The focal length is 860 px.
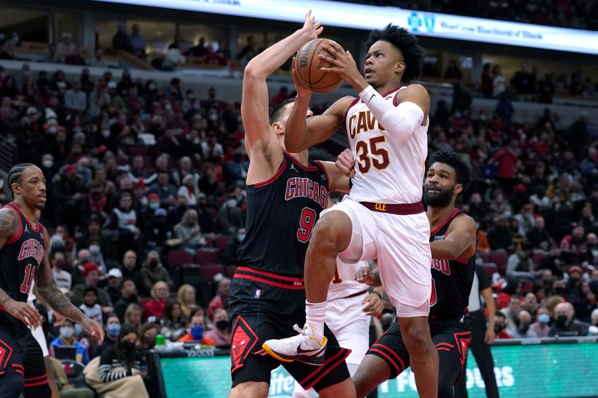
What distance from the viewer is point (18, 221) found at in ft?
22.4

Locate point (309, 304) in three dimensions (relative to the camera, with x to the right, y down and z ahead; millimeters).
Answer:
(60, 617, 5037)

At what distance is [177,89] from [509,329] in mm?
11647

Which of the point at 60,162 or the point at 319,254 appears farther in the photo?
the point at 60,162

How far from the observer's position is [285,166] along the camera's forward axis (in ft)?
17.7

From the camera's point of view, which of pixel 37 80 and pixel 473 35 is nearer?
pixel 37 80

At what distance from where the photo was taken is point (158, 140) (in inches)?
744

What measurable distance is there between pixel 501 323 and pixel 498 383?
2.25m

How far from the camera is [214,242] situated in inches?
632

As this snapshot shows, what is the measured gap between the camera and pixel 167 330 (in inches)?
466

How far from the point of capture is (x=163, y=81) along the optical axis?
77.4ft

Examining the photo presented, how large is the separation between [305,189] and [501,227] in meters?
14.6

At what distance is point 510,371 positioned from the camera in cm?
1075

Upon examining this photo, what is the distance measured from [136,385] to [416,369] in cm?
462

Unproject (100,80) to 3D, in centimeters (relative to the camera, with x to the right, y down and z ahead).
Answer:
(-475, -284, 2070)

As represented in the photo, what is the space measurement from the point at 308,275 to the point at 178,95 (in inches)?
695

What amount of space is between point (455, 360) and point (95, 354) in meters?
5.99

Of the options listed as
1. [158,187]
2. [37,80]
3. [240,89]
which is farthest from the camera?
[240,89]

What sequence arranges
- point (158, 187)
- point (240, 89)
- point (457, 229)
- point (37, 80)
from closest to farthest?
point (457, 229) < point (158, 187) < point (37, 80) < point (240, 89)

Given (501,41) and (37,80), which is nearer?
(37,80)

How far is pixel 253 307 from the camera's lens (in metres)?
5.10

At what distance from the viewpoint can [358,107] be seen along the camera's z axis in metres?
5.52

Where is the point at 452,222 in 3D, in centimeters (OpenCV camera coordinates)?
(116, 18, 651)
